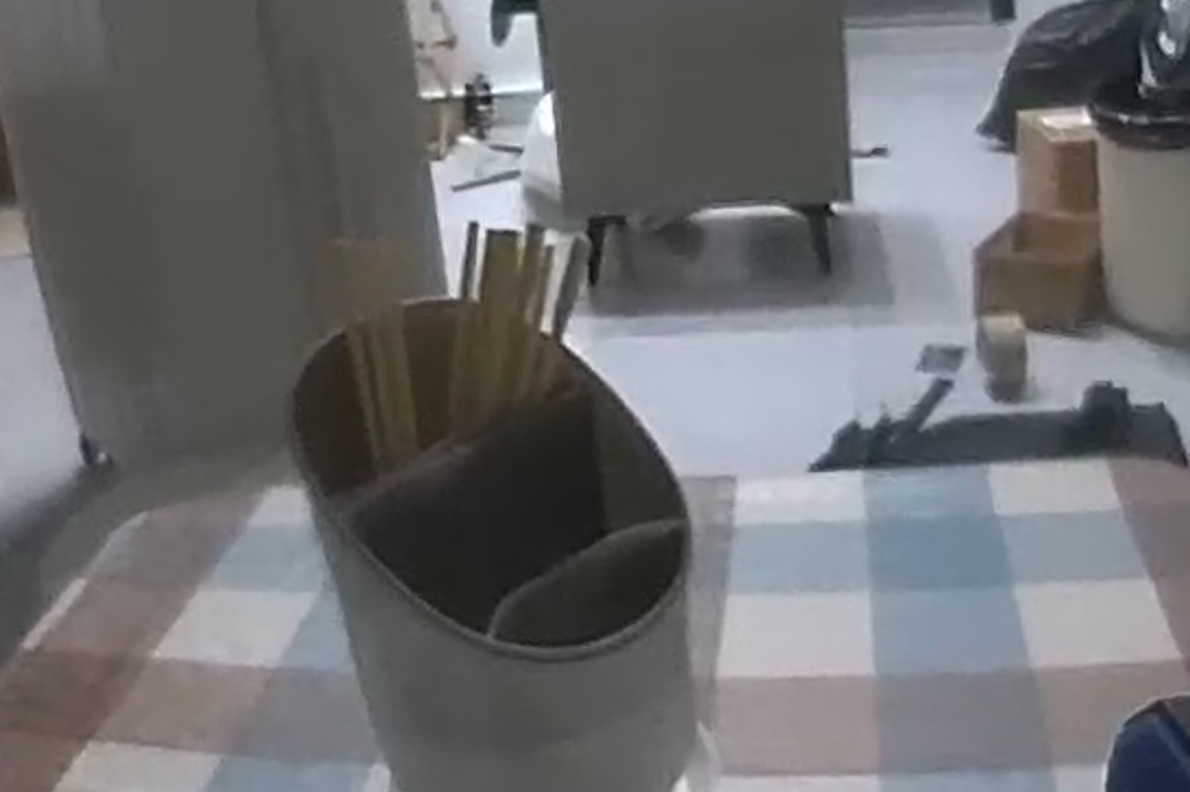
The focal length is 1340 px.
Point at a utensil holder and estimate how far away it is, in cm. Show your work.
Position in the image: (540, 762)
Edge pixels: (351, 645), (692, 554)
Apparent size = √((692 - 351)² + (645 - 554)²) = 353 px
Actual size ≈ 11.0 cm
Distance from the camera = focal length × actual size / apparent size = 1340 × 11.0 / 353 = 41.8 cm
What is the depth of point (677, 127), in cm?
191.8
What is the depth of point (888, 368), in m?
1.638
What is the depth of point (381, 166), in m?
1.214
